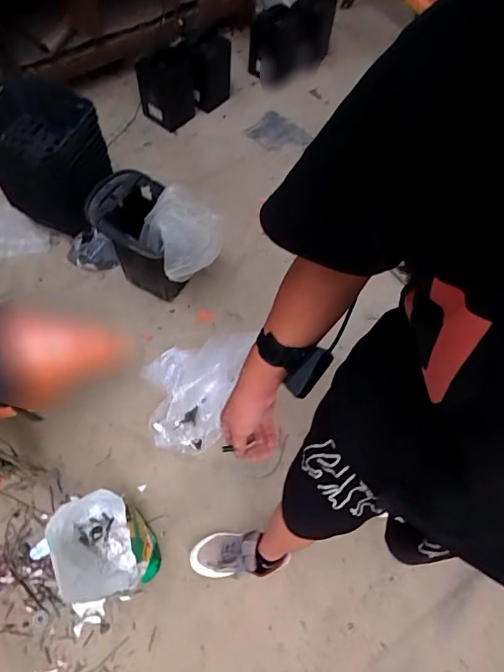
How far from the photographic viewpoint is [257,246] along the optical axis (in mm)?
1789

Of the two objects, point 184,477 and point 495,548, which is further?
point 184,477

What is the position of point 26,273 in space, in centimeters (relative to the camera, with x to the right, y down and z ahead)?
(-84.7, -23.3, 169.4)

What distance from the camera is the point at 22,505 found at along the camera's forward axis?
1279 mm

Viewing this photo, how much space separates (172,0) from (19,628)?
9.011ft

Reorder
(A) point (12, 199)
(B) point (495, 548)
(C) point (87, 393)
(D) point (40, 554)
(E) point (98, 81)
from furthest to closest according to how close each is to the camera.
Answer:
(E) point (98, 81) > (A) point (12, 199) > (C) point (87, 393) > (D) point (40, 554) > (B) point (495, 548)

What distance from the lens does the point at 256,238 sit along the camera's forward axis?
179.5cm

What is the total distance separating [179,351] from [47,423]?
1.501 ft

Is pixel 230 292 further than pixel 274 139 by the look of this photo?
No

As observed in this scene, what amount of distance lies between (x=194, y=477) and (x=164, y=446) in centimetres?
13.0

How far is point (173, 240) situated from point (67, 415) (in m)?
0.615

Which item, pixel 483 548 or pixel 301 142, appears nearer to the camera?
pixel 483 548

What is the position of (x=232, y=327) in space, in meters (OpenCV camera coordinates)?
(-0.072, -0.033, 1.643)

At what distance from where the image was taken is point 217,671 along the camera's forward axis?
1.134 meters

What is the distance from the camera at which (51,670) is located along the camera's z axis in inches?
43.77

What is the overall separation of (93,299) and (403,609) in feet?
4.625

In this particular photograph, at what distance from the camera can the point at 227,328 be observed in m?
1.630

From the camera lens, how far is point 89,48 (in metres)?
2.035

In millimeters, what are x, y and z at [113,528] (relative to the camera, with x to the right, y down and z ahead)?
(-384, 536, 1255)

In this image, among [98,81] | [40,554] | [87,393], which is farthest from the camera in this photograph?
[98,81]

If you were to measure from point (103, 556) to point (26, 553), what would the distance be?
21.4 cm

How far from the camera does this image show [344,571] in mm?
1262

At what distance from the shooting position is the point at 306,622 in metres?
1.201
